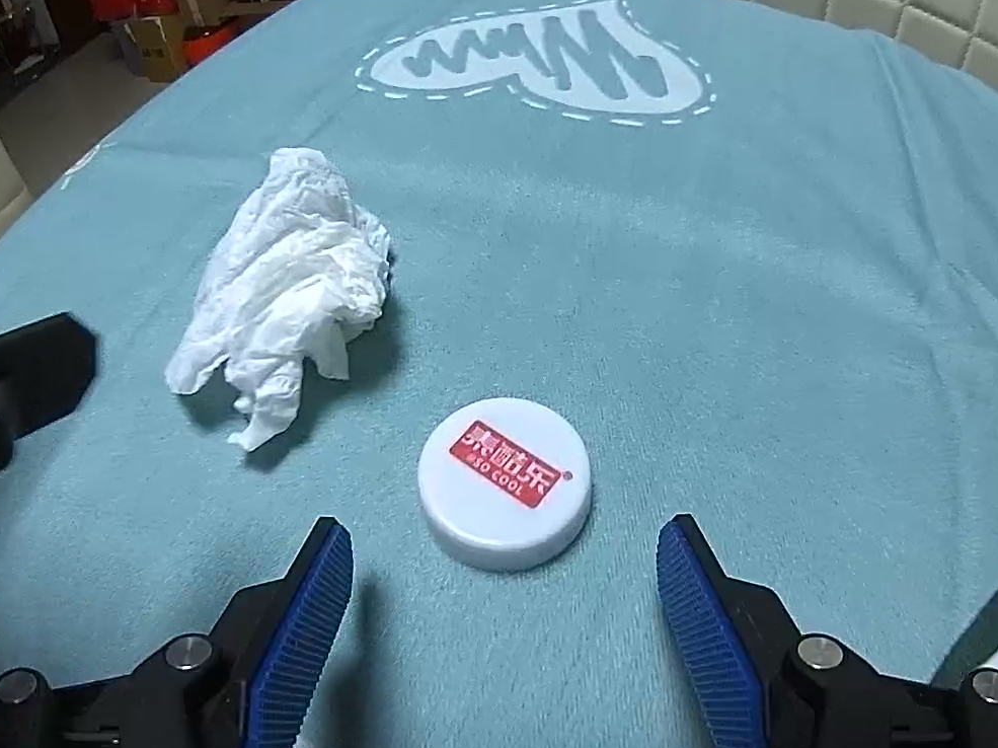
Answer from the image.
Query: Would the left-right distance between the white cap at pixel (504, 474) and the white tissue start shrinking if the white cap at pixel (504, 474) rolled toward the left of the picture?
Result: yes
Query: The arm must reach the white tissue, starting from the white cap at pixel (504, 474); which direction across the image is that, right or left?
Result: left
